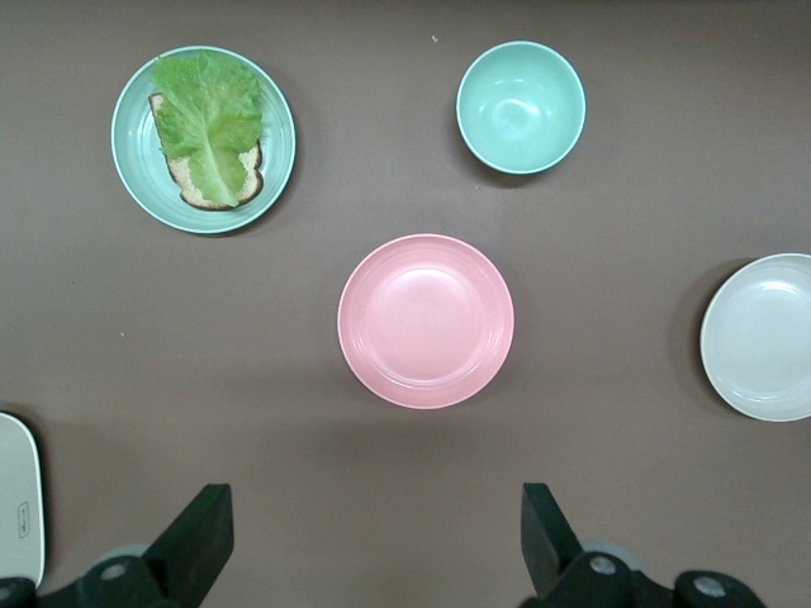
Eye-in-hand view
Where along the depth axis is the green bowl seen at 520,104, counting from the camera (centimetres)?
I'd say 54.5 centimetres.
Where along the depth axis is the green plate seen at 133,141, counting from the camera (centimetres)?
I'd say 53.9 centimetres.
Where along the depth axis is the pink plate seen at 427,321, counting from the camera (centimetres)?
I'd say 57.3 centimetres.
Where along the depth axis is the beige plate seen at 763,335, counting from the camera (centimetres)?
I'd say 57.0 centimetres.
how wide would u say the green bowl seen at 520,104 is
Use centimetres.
13.5 centimetres wide.
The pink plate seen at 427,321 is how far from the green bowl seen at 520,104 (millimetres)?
My estimate is 264 millimetres.
